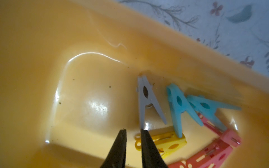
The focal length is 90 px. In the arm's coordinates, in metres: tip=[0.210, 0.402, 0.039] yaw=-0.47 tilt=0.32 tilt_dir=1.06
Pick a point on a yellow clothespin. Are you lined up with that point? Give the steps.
Yellow clothespin: pixel (167, 142)
Where the gripper would land: (133, 126)
Offset right in the image ~ 0.036 m
Offset up in the image ~ -0.011 m
Image right, in the arm's axes = (cos(yaw), sin(yaw)) = (cos(-0.47), sin(-0.47)) = (0.892, -0.453)
Image up, in the arm's axes = (-sin(yaw), cos(yaw)) = (0.453, 0.892)
Move = offset right * image right + offset up * image up = 0.036 * (0.892, -0.453) + (-0.011) * (0.453, 0.892) = (0.027, -0.026) m
New position = tip + move = (0.210, 0.402) + (0.027, -0.026) = (0.237, 0.376) m
Length of the move = sqrt(0.027**2 + (-0.026)**2) = 0.037 m
Lined up (within 0.02 m)? 0.037 >= 0.02, so no
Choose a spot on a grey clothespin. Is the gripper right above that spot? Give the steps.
Grey clothespin: pixel (147, 100)
Where the gripper would land: (133, 126)
Offset right in the image ~ 0.014 m
Offset up in the image ~ 0.030 m
Image right, in the arm's axes = (cos(yaw), sin(yaw)) = (cos(-0.47), sin(-0.47)) = (0.892, -0.453)
Image up, in the arm's axes = (-sin(yaw), cos(yaw)) = (0.453, 0.892)
Move = offset right * image right + offset up * image up = 0.014 * (0.892, -0.453) + 0.030 * (0.453, 0.892) = (0.026, 0.020) m
New position = tip + move = (0.210, 0.402) + (0.026, 0.020) = (0.236, 0.422) m
Length of the move = sqrt(0.026**2 + 0.020**2) = 0.033 m
Lined up (within 0.02 m)? 0.033 >= 0.02, so no
